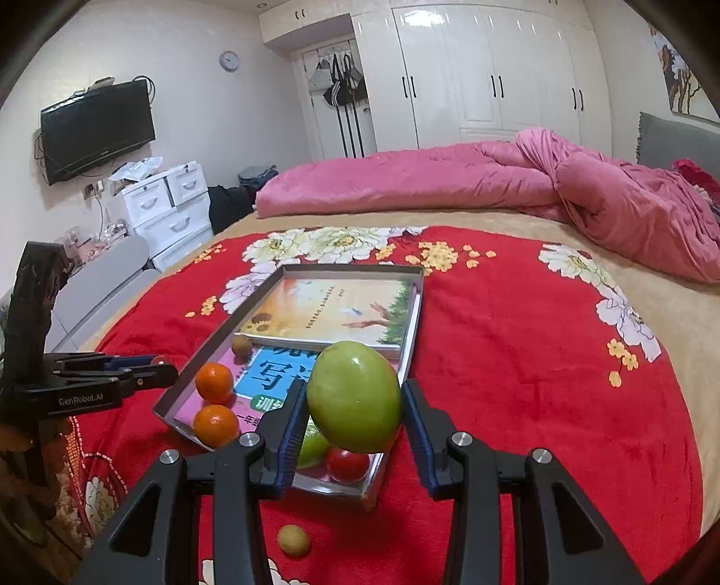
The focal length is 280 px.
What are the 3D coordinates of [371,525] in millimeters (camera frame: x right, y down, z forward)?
(10, 142, 147)

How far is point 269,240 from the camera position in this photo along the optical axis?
566 millimetres

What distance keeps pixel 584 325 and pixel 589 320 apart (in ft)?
0.04

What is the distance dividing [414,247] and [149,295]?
546 millimetres

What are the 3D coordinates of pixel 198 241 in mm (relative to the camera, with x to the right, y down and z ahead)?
(-928, -429, 1387)

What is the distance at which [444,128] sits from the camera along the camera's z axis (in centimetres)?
197.6

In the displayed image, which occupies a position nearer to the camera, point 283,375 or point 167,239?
point 283,375

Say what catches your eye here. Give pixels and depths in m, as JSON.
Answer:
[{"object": "green fruit", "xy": [355, 395], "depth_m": 0.094}]

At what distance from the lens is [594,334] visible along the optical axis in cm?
21.9

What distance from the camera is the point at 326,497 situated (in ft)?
0.47

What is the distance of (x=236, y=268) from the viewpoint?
49.4cm

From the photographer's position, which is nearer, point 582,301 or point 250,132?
point 582,301

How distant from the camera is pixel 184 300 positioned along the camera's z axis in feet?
1.40

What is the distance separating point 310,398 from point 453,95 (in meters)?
2.69

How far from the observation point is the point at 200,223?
1384 millimetres

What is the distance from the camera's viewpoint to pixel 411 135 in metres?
2.12

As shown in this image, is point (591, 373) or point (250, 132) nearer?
point (591, 373)

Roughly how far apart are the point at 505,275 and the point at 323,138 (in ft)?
11.19
